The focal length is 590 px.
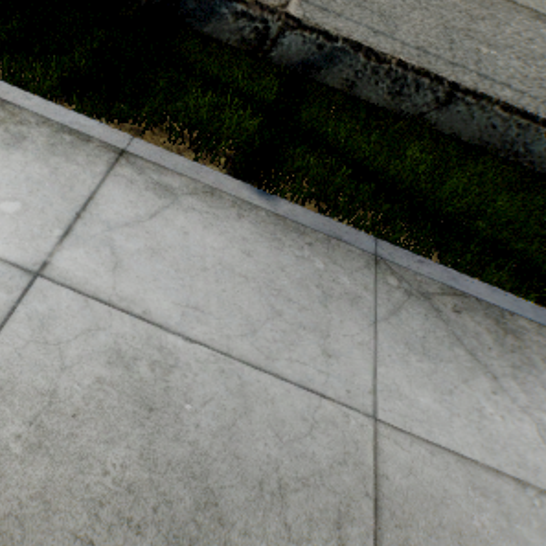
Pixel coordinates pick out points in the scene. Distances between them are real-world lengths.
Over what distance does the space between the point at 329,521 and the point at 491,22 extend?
7.24 meters

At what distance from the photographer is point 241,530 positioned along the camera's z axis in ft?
8.14

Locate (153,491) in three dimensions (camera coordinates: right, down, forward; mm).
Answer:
(-500, 874, 2418)

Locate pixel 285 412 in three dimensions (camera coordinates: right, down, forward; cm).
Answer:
(4, 66, 296)

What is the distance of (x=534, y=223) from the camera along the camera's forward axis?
18.1ft

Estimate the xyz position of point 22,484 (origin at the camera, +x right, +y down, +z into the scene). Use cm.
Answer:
(-97, 80, 221)

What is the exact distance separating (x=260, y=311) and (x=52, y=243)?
121 cm

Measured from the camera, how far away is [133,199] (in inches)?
140

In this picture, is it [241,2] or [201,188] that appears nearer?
[201,188]

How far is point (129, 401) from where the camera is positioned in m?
2.63

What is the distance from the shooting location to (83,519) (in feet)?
7.31

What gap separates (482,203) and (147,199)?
9.92 feet

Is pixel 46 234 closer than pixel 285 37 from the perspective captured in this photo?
Yes

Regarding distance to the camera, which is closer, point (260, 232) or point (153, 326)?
point (153, 326)

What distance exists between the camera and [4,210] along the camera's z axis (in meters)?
3.07

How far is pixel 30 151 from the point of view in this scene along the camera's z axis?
3.48 metres

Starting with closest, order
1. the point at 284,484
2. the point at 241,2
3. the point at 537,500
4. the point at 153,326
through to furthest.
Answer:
1. the point at 284,484
2. the point at 153,326
3. the point at 537,500
4. the point at 241,2

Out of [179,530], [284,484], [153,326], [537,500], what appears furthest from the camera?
[537,500]

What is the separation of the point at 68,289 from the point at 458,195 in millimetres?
3503

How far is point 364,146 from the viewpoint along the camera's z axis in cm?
537

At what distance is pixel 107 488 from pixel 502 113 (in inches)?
202

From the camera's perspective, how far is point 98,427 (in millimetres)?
2490

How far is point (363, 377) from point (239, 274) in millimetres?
876
